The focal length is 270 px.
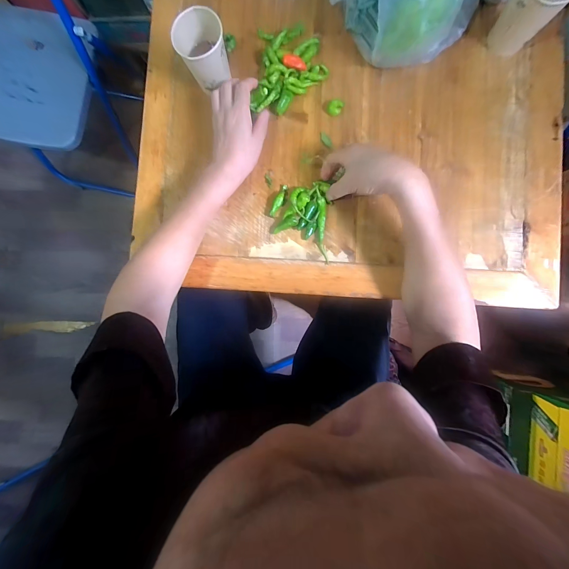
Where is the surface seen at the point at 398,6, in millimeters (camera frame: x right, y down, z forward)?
(149, -362, 349)

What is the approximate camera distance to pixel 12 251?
1143 millimetres

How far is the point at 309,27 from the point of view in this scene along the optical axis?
0.448 metres

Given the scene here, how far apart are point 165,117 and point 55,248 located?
1.106 meters

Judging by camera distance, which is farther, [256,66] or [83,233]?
[83,233]

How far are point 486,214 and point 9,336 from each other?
5.654 feet

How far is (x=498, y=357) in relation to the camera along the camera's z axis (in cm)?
97.0

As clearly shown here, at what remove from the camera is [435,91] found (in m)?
0.429

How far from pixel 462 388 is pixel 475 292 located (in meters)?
0.183

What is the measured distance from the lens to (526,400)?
77.0cm

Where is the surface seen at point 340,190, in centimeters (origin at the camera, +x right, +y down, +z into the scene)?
(8.2, -13.7, 39.4)

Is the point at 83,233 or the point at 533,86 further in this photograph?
the point at 83,233

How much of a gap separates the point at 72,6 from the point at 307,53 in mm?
1038

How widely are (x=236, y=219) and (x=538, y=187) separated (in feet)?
1.538

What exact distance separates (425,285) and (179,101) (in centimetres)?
49.2

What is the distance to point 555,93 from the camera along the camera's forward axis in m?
0.413

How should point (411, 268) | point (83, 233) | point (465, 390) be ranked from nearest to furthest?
point (465, 390), point (411, 268), point (83, 233)

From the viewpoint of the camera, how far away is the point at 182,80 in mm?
460

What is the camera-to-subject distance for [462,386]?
1.000 feet

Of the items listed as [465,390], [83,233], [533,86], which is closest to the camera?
[465,390]

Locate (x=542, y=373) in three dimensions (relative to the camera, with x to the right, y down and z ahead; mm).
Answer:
(817, 282, 850)

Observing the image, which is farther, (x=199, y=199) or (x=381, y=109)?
(x=381, y=109)

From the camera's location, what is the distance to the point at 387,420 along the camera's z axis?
87 mm
